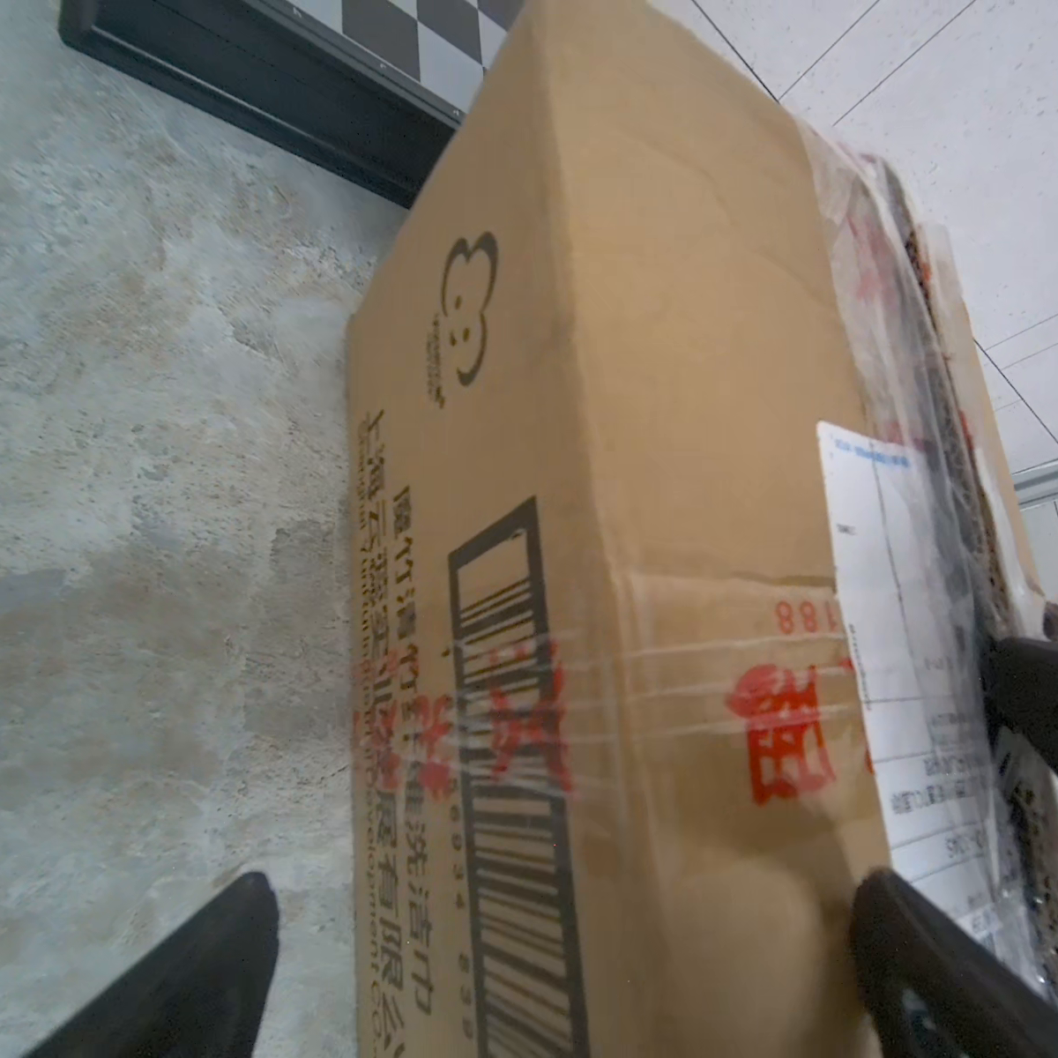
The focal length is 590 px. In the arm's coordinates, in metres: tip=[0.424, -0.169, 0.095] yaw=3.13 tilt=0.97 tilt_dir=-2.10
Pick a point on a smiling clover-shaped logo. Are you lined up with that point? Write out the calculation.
Smiling clover-shaped logo: pixel (470, 312)
Where the gripper would land if it went straight down: (554, 907)
Error right in the image ≈ -0.022 m
Error up in the image ≈ 0.097 m
Image right, in the arm's axes = (cos(yaw), sin(yaw)) = (cos(3.13), sin(3.13)) = (-1.000, 0.012)
Image up, in the arm's axes = (-sin(yaw), cos(yaw)) = (-0.012, -1.000)
Move = error right × image right + error up × image up = -0.022 × (-1.000, 0.012) + 0.097 × (-0.012, -1.000) = (0.021, -0.097) m
Goal = tip + move = (0.424, -0.169) + (0.021, -0.097) = (0.445, -0.266) m
Length of the move = √(0.021² + (-0.097)²) = 0.099 m
Lined up (within 0.02 m)? 0.099 ≥ 0.02, so no
